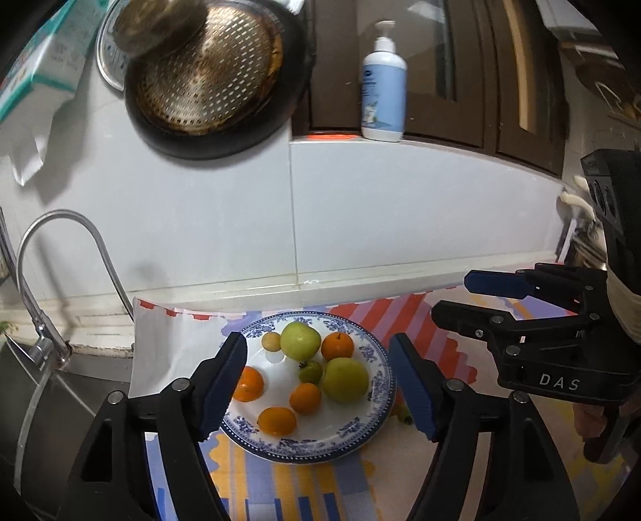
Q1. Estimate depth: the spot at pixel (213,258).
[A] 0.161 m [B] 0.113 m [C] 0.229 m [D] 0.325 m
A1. [D]

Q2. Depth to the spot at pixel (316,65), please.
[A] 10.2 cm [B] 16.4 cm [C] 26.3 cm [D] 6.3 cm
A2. [C]

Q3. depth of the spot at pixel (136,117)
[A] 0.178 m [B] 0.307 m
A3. [A]

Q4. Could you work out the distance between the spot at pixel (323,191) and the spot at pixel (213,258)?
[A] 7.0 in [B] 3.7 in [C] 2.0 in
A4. [A]

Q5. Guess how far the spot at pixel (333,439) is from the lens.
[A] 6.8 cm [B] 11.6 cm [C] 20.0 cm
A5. [C]

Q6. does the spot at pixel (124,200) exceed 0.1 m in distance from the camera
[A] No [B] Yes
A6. [B]

